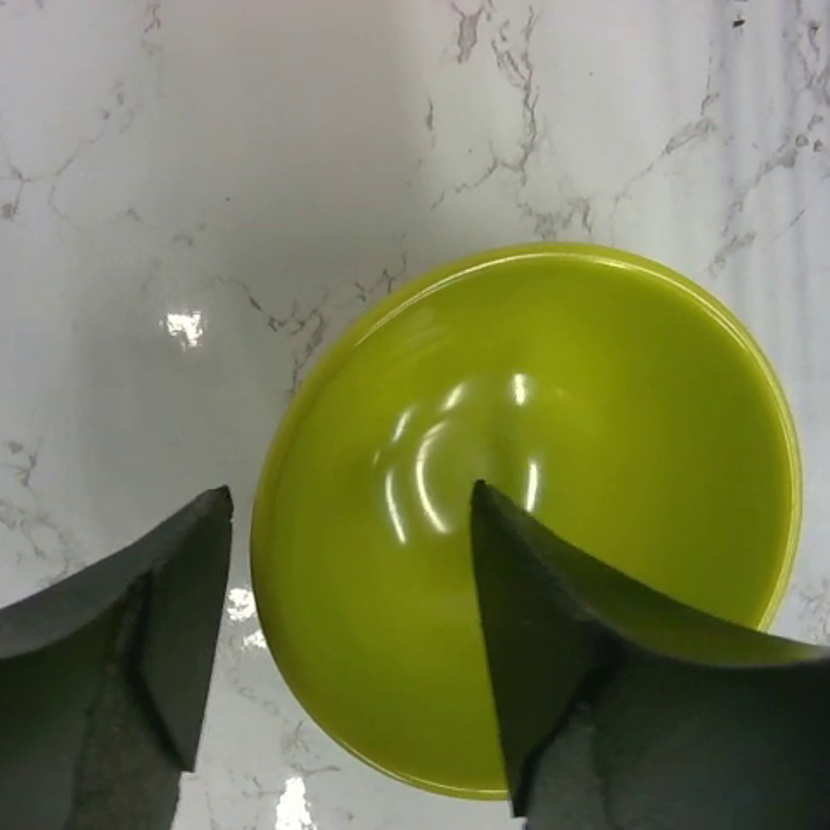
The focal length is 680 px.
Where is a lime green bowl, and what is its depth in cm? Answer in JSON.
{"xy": [573, 376], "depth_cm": 15.4}
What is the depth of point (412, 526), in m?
0.161
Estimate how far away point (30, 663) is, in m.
0.060
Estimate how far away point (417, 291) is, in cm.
11.7
